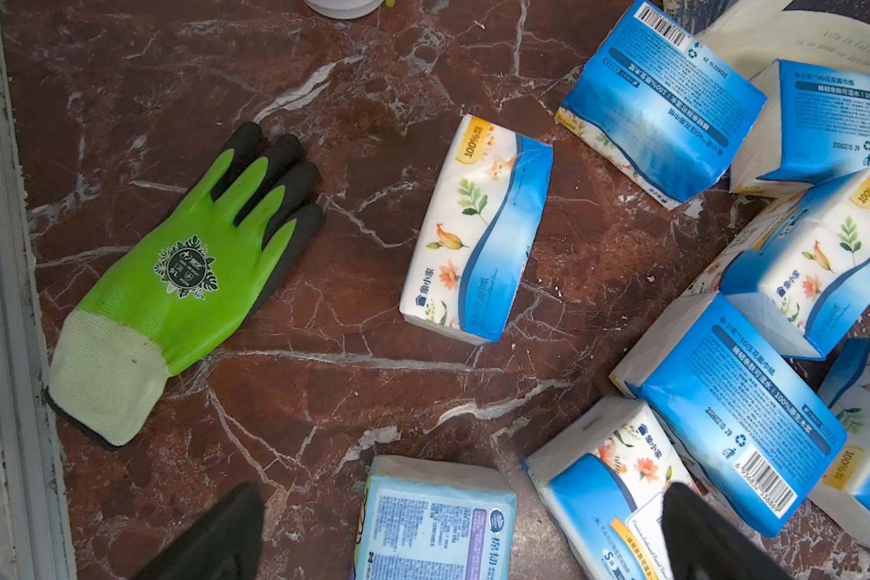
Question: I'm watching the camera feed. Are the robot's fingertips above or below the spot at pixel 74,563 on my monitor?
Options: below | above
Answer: above

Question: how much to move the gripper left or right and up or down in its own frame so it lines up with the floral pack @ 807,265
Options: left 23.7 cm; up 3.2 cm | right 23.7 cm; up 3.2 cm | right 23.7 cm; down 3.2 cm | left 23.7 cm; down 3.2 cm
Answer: right 23.7 cm; down 3.2 cm

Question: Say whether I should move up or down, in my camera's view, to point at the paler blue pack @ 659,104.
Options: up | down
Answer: up

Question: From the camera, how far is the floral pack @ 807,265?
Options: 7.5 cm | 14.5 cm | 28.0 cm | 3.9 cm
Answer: 28.0 cm

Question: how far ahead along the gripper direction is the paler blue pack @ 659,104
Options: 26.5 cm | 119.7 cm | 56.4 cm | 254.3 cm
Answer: 26.5 cm

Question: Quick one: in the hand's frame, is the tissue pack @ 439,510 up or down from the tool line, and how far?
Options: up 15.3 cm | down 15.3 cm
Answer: down 15.3 cm

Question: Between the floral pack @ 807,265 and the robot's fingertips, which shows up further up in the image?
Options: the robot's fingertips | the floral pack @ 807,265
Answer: the floral pack @ 807,265

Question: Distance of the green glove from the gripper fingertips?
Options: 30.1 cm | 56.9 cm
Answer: 30.1 cm

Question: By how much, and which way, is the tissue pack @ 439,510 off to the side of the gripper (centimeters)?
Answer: left 1.7 cm

